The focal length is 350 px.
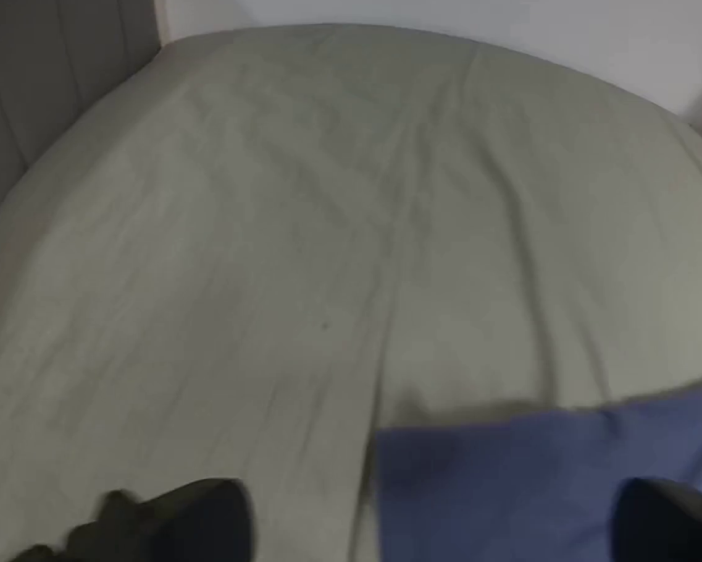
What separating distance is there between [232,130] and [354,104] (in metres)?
0.143

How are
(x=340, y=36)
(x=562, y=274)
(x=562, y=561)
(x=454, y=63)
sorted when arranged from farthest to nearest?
1. (x=340, y=36)
2. (x=454, y=63)
3. (x=562, y=274)
4. (x=562, y=561)

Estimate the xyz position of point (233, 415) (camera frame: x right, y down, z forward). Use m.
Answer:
(-0.067, 0.070, 0.178)

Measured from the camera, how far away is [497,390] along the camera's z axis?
18.3cm

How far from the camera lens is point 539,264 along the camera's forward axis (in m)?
0.241

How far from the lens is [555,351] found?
0.197 m

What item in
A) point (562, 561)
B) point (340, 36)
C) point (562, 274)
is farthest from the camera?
point (340, 36)

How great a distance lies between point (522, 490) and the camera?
0.146 meters

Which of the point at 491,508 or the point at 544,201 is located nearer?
the point at 491,508

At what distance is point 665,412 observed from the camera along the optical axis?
0.536ft

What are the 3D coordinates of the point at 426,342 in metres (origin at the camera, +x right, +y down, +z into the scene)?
(0.044, 0.037, 0.203)

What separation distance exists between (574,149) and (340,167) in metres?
0.295

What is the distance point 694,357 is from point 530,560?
0.737 feet

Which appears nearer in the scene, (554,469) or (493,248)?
(554,469)

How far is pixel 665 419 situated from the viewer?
0.160 meters

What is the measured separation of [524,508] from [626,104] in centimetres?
81.3

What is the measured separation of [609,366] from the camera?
18.8cm

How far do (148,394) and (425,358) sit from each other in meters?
0.169

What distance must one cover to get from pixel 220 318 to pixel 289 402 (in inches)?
2.88

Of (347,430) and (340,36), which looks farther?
(340,36)

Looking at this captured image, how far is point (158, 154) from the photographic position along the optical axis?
34.0 centimetres

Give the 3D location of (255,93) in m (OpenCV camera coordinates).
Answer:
(-0.134, -0.243, 0.417)

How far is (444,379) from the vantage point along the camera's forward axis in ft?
0.619
